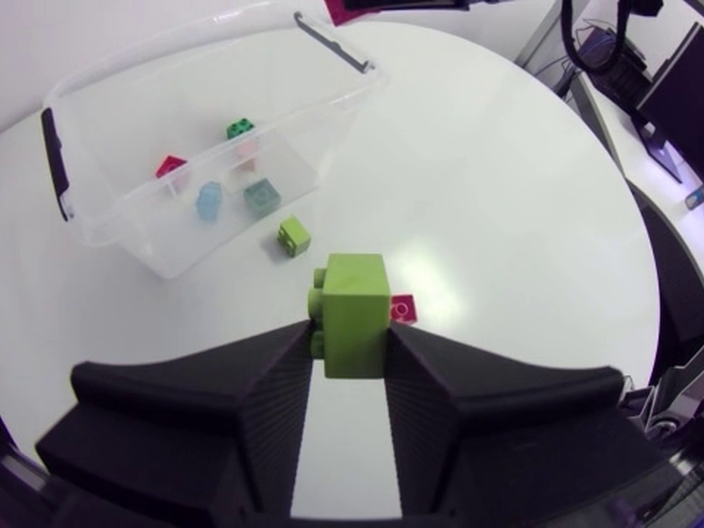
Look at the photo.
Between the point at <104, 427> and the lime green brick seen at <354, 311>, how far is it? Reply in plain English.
The distance from the lime green brick seen at <354, 311> to the point at <104, 427> is 0.071 m.
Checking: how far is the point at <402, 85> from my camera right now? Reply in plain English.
The distance between the camera and the point at <402, 85> comes out to 0.533 m.
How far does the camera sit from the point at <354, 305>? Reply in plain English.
The picture puts the point at <354, 305> at a depth of 0.095 m.
